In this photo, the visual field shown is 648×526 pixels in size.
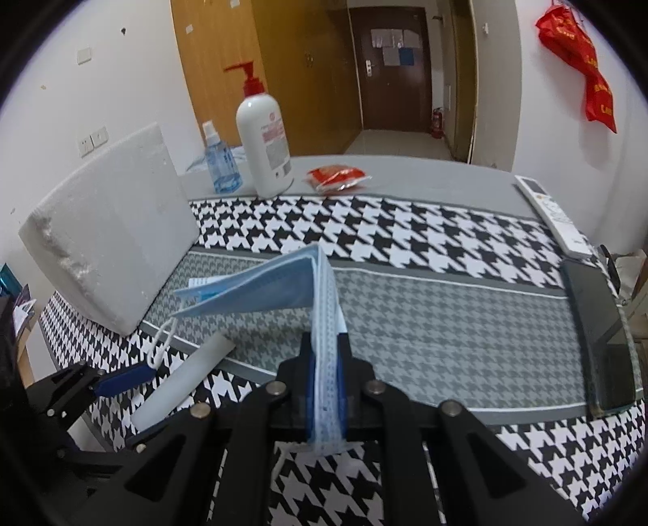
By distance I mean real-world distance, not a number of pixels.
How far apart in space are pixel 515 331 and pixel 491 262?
75 millimetres

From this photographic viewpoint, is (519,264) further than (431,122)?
No

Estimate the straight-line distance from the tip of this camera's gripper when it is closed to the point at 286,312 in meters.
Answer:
0.067

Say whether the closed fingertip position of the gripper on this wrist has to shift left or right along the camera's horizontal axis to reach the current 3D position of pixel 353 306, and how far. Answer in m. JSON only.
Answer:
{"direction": "right", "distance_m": 0.021}

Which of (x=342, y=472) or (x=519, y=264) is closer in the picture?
(x=342, y=472)

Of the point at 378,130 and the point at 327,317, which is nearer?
the point at 327,317

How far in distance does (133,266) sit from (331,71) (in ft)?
8.349

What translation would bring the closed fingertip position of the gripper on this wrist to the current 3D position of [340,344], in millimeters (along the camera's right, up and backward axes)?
(5, 8, 30)

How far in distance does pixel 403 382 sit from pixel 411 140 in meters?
3.343

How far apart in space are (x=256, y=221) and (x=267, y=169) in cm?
7.5

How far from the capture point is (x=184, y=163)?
1279 mm

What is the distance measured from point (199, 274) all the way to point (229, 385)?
13.4cm

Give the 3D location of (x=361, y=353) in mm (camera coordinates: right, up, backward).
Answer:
(24, -51, -158)

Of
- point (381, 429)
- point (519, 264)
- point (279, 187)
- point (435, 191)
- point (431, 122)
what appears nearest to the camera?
point (381, 429)

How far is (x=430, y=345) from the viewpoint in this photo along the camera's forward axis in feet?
0.503

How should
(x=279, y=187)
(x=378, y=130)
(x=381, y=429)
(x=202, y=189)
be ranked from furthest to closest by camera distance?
(x=378, y=130) > (x=202, y=189) > (x=279, y=187) > (x=381, y=429)

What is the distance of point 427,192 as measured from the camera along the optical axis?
291mm

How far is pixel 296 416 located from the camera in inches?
2.70

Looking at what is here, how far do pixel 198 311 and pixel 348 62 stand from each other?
3.415m

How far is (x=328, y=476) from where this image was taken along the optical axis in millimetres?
104

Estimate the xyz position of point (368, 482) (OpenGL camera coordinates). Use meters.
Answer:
(0.024, -0.113, -0.099)

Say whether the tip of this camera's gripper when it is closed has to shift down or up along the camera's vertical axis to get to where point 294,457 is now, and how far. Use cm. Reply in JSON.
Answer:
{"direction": "down", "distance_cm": 6.8}

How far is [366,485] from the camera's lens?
3.83 inches

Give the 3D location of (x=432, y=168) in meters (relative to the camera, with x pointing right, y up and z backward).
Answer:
(0.173, 0.171, -0.345)

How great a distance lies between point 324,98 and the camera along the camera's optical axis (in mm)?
1778

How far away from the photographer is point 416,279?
0.643 feet

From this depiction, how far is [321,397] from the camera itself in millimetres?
83
